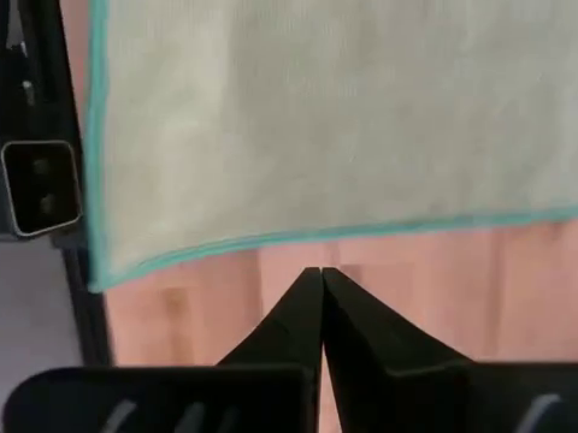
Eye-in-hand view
**Question:** What distance is the point at column 193, row 152 from the camera at in meters?
**Answer:** 0.205 meters

**Question:** Need the camera-distance difference: the point at column 60, row 286 minus the point at column 12, row 41. In meters, please.
**Answer:** 0.034 meters

**Question:** The point at column 444, row 102 is how far from the point at column 393, row 104 in meters?
**Answer:** 0.025 meters

**Question:** What's the camera depth reading for the point at column 393, row 104 in meters?
**Answer:** 0.192 meters

**Question:** The point at column 16, row 72 — depth in meters?
**Answer:** 0.195 meters

**Question:** Could you work out the distance between the point at column 60, row 286 and the point at column 441, row 101 in meters?
**Answer:** 0.235 meters

**Question:** Find the distance between the point at column 16, row 72 and the point at column 12, row 41. In meters, please.
**Answer:** 0.015 meters

